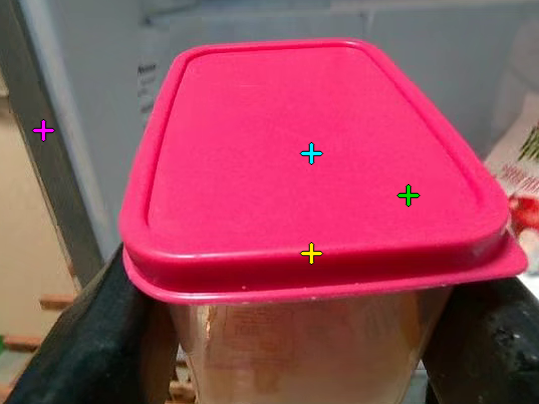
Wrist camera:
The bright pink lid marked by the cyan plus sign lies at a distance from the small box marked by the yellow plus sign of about 2.5 cm.
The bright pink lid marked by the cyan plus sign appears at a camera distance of 7.5 cm.
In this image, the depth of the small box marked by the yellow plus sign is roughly 5.7 cm.
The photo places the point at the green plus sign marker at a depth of 6.5 cm.
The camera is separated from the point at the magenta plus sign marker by 21.7 cm.
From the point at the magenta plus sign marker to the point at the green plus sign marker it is 21.3 cm.
